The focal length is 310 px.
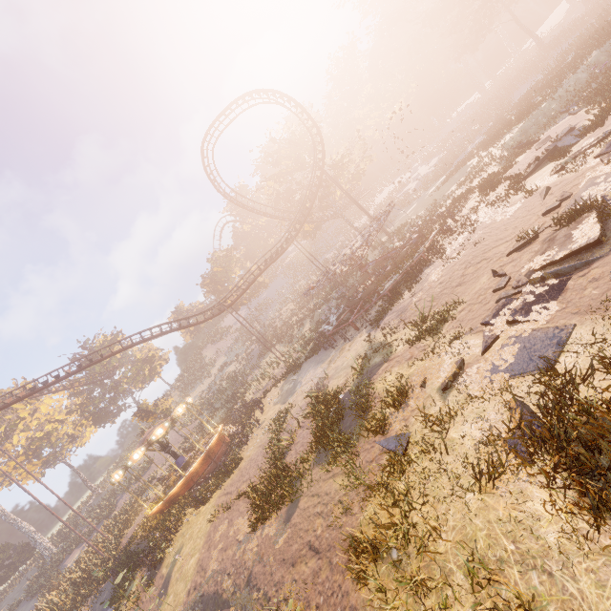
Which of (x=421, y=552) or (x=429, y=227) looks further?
(x=429, y=227)

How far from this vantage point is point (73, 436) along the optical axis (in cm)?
5044

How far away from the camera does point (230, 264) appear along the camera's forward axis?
2055 inches

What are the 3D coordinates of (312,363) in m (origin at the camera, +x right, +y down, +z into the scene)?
(0.55, 4.46, 23.61)

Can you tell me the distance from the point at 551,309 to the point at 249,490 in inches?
499

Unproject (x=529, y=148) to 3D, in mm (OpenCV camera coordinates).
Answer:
(15252, -10699, 20812)

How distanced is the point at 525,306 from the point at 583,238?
2439 mm

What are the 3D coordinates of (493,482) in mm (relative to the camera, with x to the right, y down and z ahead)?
(2946, 2781, 4797)

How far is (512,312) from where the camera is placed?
8578 mm

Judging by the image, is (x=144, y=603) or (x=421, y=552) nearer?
(x=421, y=552)

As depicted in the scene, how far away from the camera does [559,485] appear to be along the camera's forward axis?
4.24m

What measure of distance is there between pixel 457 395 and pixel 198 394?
5464 centimetres

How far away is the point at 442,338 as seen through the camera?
35.9 feet

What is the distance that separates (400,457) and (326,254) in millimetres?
59415

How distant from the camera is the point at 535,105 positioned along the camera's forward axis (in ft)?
83.0

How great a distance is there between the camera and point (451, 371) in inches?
336

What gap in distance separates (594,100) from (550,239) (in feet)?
46.9

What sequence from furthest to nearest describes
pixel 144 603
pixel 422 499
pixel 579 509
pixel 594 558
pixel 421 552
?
pixel 144 603 > pixel 422 499 > pixel 421 552 > pixel 579 509 > pixel 594 558

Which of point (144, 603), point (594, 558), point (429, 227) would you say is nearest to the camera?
point (594, 558)

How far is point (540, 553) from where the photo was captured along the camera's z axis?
378 cm

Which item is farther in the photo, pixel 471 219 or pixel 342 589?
pixel 471 219

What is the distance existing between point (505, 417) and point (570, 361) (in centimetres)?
173

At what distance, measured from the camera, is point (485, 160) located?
999 inches
